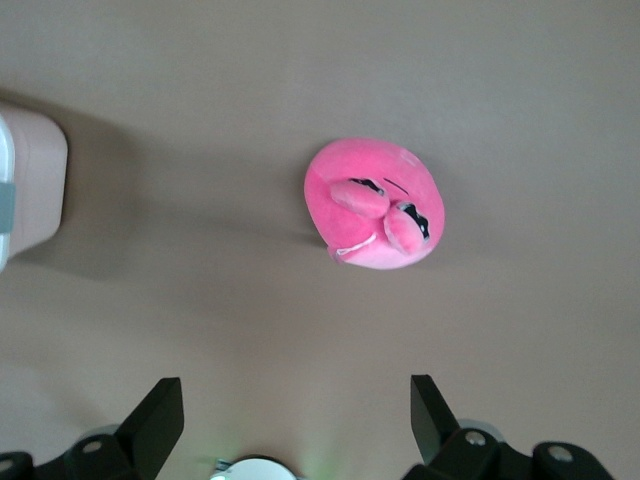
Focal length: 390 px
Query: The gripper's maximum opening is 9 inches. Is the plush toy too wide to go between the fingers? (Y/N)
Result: N
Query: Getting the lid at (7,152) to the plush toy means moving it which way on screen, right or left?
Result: right
